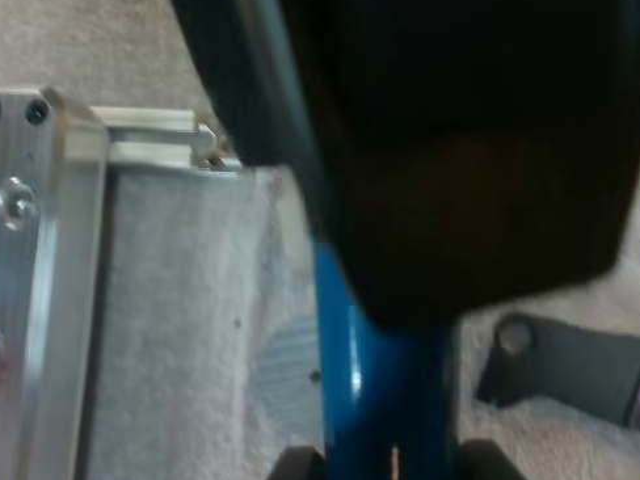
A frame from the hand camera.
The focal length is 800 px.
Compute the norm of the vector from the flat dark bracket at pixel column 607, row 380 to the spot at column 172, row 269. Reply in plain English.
Close to 0.196 m.
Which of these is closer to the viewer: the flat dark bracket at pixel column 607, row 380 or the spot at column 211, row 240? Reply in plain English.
The flat dark bracket at pixel column 607, row 380 is closer.
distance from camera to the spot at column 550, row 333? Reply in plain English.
Estimated at 0.315 m.
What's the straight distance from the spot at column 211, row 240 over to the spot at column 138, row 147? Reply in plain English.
Roughly 0.052 m.
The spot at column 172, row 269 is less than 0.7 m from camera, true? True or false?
true
